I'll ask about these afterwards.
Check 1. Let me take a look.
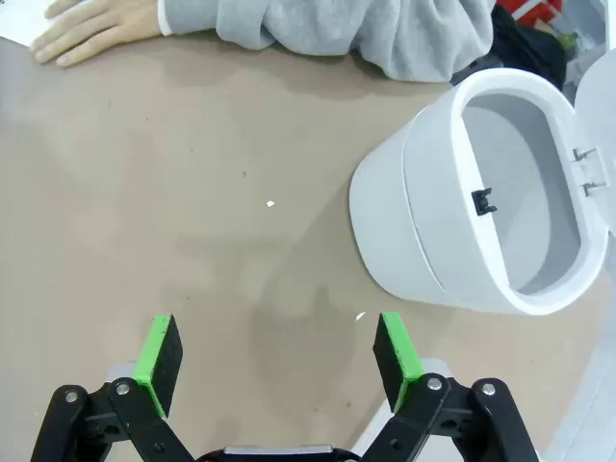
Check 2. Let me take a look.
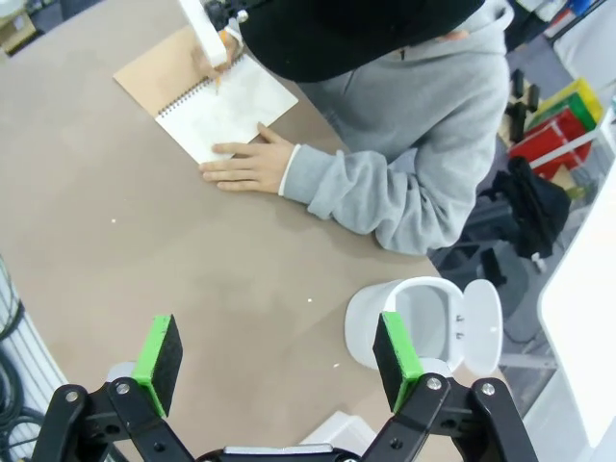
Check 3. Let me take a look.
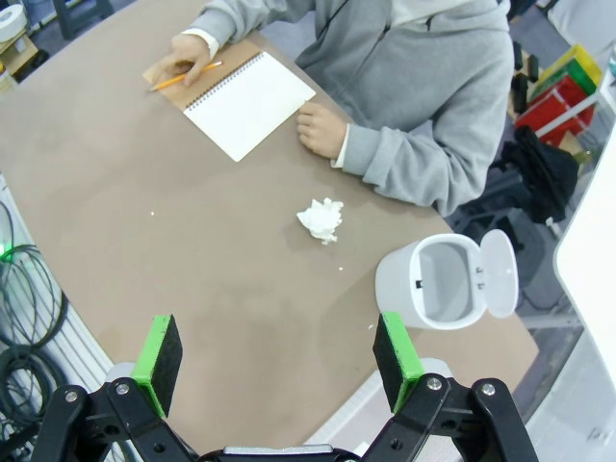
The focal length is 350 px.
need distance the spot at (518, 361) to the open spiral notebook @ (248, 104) approx 737 mm
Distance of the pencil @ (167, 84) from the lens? The camera is 586 mm from the pencil @ (167, 84).
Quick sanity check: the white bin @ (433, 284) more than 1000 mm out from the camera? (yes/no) No
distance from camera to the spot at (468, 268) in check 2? Depth: 1213 mm.
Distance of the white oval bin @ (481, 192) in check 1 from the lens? About 145 mm from the camera.
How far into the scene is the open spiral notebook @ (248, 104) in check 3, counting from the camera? 606 mm from the camera.
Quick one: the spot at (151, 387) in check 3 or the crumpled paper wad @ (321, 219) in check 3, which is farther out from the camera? That would be the crumpled paper wad @ (321, 219) in check 3.
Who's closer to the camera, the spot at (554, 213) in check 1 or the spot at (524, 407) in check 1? The spot at (554, 213) in check 1 is in front.
